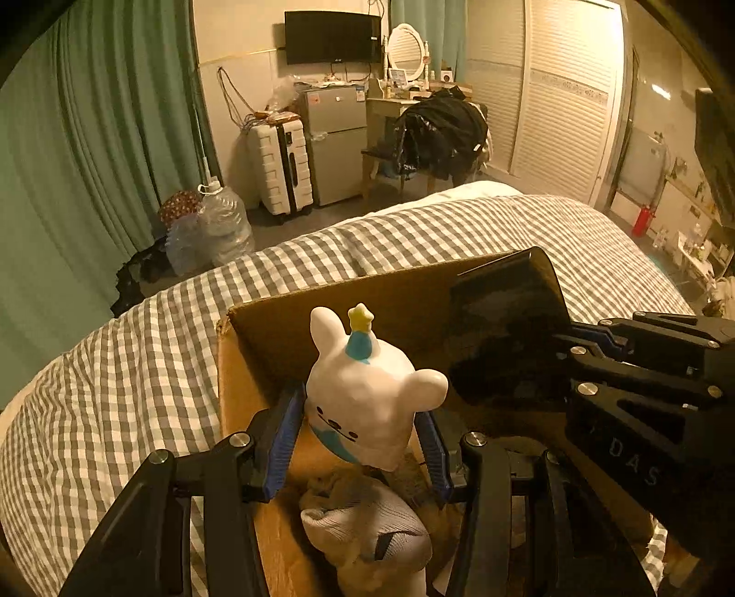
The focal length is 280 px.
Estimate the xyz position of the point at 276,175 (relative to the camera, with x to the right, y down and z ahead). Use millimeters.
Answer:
(-460, -803, 1449)

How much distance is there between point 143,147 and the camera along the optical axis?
1215 mm

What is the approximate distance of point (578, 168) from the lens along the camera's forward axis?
147.5cm

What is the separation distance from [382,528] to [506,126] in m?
2.829

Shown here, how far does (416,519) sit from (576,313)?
0.303 meters

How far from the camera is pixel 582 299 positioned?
288mm

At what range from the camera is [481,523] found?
0.143 feet

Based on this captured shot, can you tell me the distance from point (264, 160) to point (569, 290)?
5.099 ft

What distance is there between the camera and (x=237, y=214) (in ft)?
4.227

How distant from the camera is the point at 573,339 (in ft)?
0.304

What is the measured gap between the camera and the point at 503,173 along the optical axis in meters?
2.159

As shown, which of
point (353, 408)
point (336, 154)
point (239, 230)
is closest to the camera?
point (353, 408)

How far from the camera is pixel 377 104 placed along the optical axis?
61.86 inches

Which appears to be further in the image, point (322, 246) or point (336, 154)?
point (336, 154)

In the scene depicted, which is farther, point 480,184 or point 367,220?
point 480,184

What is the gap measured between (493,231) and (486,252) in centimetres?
6.2

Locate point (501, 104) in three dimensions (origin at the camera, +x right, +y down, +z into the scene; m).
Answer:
(1.297, -1.881, 1.753)

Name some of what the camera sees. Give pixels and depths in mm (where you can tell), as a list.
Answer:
- grey sock [367, 528]: 107 mm
- white suitcase [280, 165]: 1417 mm
- white rabbit figurine [363, 390]: 91 mm
- bed stand water jugs [225, 220]
- small fridge [335, 142]: 1527 mm
- brown cardboard box [257, 381]: 159 mm
